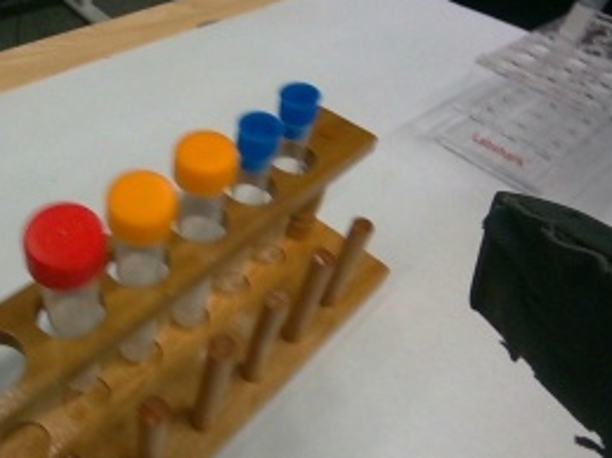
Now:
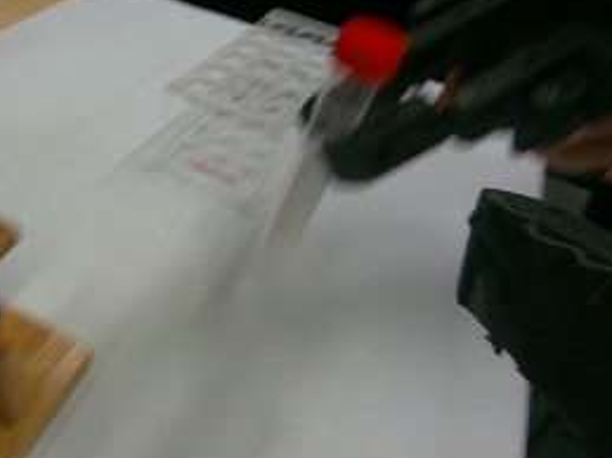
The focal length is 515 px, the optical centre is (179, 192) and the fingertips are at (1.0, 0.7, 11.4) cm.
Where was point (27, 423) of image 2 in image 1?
[337, 310]
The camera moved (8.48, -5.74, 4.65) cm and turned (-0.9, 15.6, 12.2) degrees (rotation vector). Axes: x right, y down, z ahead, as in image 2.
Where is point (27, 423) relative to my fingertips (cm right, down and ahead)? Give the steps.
Same point in image 1: (337, 310)
Lens distortion: small
Without the rotation = (337, 310) rotated by (0.9, -15.6, -12.2) degrees = (212, 276)
Parallax in x = 212 - 27 = 185 px
Pixels from centre = 212 - 179 = 33 px
Depth = (focal length · move right - pixels from centre · move ahead) / parallax = (515 · 8.48 - 33 · 4.65) / 185 = (4367.2 - 153.45) / 185 = 4213.75 / 185 = 22.8 cm
Right of the camera = (x - centre x) · depth / focal length = (27 - 179) · 22.8 / 515 = -6.7 cm
Down from the camera = (y - centre y) · depth / focal length = (423 - 192) · 22.8 / 515 = 10.2 cm
From the fingertips = (right, down, depth) - fingertips = (-6.7, 10.2, 22.8) - (1.0, 0.7, 11.4) = (-7.7, 9.5, 11.4) cm
Between the fingers? no
